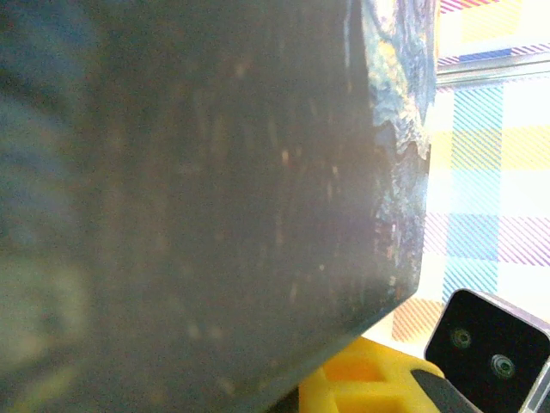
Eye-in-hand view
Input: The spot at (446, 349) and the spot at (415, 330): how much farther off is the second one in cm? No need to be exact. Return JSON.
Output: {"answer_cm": 49}
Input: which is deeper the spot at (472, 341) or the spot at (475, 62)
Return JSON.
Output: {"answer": "spot at (475, 62)"}
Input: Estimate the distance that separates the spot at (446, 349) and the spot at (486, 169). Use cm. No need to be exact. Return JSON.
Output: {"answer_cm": 63}
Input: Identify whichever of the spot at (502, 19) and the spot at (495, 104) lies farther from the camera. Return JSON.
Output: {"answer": "spot at (495, 104)"}
